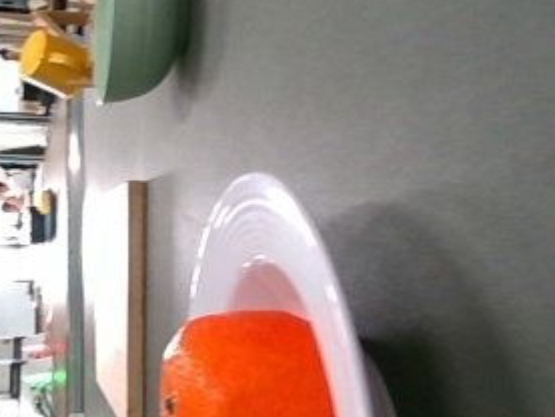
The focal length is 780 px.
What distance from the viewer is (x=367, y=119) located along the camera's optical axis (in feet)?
0.86

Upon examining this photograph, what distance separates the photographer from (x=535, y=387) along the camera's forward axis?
172 millimetres

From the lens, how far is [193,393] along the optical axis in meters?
0.25

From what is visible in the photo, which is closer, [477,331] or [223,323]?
[477,331]

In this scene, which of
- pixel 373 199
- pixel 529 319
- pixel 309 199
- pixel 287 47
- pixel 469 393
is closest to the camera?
pixel 529 319

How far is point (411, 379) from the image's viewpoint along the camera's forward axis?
0.23m

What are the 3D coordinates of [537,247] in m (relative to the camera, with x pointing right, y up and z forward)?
(0.058, -0.009, 0.174)

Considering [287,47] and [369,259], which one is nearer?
[369,259]

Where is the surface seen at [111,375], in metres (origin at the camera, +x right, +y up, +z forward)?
(-0.184, -0.185, 0.845)

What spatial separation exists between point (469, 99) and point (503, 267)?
0.150ft

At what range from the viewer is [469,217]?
0.20 metres

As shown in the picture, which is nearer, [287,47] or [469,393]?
[469,393]

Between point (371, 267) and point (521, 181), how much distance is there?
0.08 m

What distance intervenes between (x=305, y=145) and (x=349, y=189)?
50 mm

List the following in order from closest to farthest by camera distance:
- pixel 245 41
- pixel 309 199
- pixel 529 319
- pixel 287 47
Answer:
1. pixel 529 319
2. pixel 309 199
3. pixel 287 47
4. pixel 245 41

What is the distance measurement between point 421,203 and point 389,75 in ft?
0.15

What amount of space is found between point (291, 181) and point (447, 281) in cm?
13.5

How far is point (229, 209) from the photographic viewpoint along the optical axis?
0.982ft

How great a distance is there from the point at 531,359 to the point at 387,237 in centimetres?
7.9

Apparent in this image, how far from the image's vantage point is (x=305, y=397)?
241mm

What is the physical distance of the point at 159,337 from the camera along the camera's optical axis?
63.7cm

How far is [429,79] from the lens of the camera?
0.734 feet

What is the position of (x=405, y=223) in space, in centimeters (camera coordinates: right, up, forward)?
(3.8, -0.5, 23.4)
